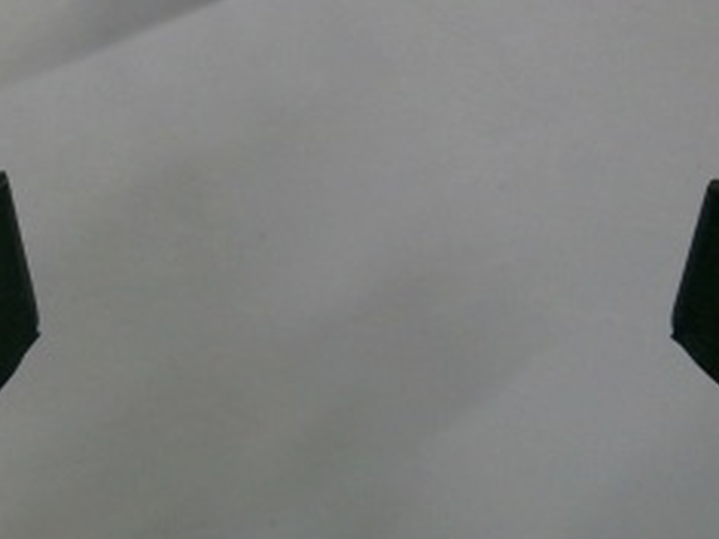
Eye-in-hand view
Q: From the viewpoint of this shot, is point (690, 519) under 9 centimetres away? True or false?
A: false
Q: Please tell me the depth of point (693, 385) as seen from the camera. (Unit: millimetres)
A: Estimated at 189 millimetres.
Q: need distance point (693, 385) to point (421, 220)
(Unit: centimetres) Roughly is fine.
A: 9 centimetres or so.
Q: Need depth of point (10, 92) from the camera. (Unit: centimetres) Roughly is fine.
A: 21 centimetres or so.
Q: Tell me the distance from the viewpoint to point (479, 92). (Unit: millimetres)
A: 234 millimetres.
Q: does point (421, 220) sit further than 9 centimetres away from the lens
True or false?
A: true
